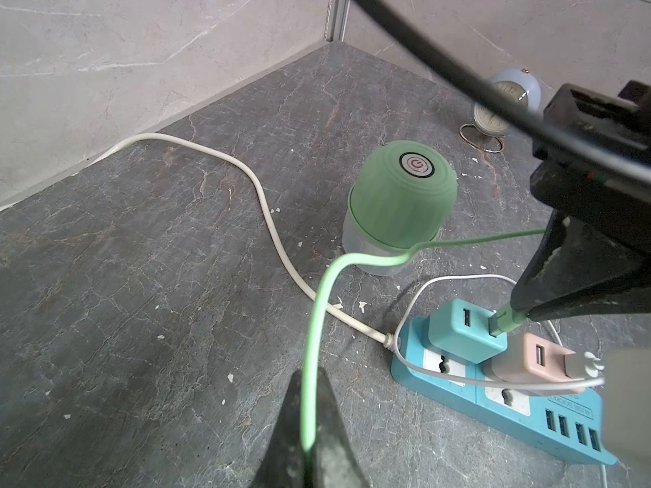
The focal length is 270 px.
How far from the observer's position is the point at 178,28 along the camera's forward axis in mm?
353

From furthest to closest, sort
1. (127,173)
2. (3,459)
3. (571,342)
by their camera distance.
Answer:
(127,173)
(571,342)
(3,459)

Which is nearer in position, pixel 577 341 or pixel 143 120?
pixel 577 341

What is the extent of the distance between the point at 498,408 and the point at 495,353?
0.048 meters

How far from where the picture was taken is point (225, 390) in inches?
8.55

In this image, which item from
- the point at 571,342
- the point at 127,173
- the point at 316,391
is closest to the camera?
the point at 316,391

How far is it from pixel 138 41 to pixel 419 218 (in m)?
0.394

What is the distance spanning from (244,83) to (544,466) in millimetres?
595

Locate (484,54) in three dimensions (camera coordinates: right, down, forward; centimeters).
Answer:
(31.5, -35.4, 55.0)

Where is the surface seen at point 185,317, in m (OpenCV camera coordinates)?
(-0.127, 0.061, 0.241)

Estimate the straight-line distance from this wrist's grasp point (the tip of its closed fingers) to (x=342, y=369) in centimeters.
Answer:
15.5

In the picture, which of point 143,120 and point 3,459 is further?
point 143,120

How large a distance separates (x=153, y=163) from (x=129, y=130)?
0.090 m

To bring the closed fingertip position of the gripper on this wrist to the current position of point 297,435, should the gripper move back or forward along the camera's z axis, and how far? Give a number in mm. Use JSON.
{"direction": "back", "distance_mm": 27}

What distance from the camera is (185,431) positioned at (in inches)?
7.84

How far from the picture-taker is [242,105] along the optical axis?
16.70 inches

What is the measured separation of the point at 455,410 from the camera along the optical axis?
0.239m

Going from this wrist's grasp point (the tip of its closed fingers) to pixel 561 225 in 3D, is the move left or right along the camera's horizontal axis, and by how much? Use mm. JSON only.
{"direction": "right", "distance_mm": 112}

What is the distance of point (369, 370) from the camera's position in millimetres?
244

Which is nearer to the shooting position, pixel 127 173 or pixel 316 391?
pixel 316 391

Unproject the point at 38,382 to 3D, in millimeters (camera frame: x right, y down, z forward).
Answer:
(-218, 98, 198)

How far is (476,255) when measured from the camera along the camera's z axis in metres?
0.334

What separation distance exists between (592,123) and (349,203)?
0.590ft

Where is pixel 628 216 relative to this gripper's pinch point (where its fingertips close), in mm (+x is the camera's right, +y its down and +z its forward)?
(107, -55, 1)

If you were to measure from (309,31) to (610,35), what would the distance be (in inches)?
20.68

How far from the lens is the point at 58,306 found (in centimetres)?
22.6

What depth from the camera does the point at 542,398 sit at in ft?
0.738
